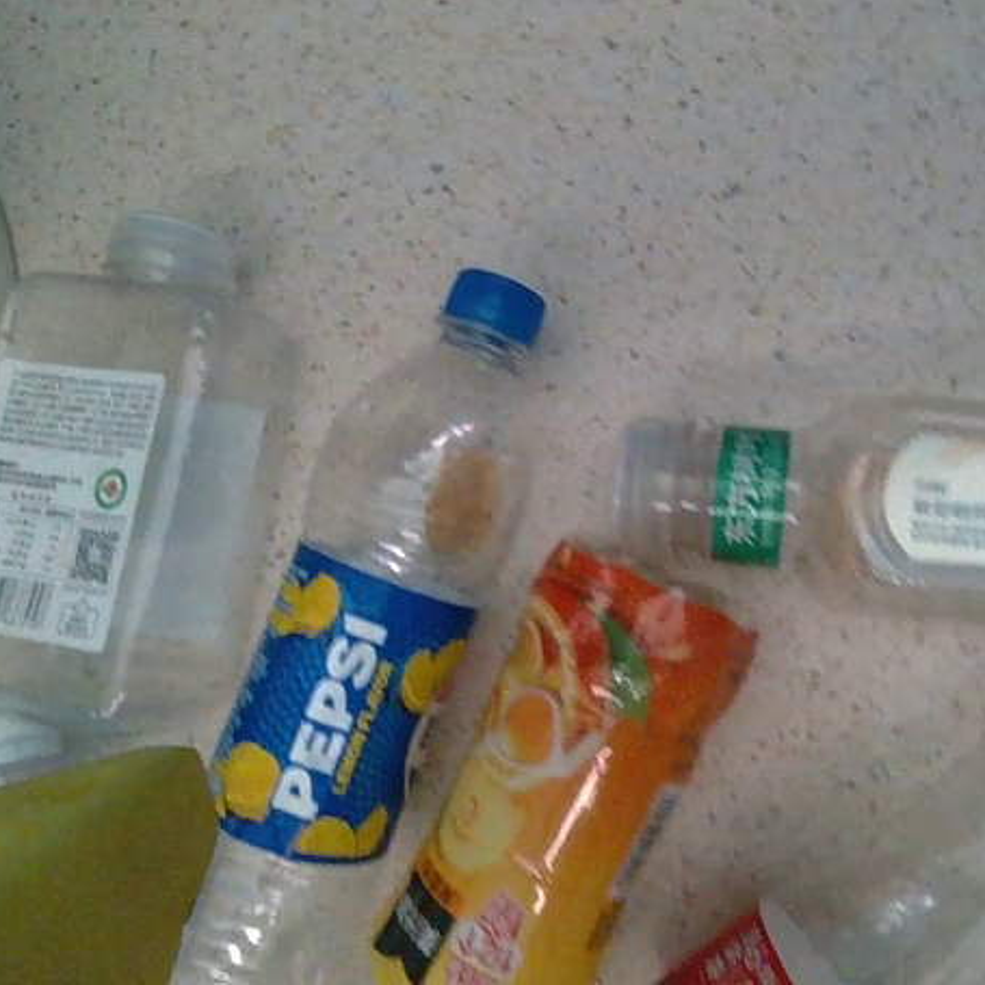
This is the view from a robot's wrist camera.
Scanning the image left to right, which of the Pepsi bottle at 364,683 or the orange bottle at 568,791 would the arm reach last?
the orange bottle
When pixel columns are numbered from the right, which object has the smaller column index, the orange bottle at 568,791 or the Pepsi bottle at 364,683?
the orange bottle
